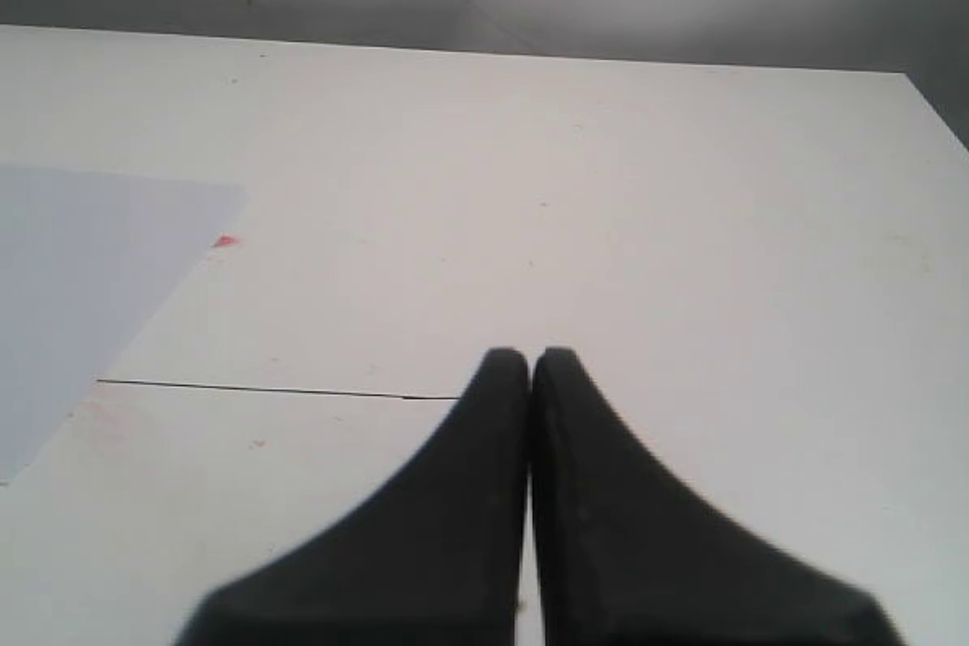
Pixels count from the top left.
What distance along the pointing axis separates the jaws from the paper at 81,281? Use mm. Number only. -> 273
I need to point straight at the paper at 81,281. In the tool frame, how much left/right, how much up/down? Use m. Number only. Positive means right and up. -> [-0.219, -0.098]
